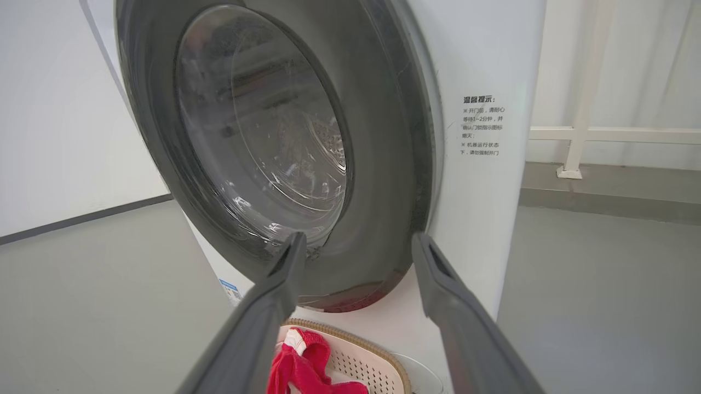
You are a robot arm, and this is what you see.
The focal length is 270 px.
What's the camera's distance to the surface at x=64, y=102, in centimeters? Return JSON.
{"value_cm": 120.1}

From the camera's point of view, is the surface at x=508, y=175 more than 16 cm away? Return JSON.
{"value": true}

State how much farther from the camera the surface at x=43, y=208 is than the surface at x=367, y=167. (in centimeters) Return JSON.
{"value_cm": 103.2}

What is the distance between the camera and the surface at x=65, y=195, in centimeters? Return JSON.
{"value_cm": 130.1}

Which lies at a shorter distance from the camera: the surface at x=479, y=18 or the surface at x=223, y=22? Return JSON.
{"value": "surface at x=479, y=18"}

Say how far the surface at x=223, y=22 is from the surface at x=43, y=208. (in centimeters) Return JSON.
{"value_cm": 172.0}

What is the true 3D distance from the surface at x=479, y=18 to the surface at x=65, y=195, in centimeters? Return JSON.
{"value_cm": 188.4}

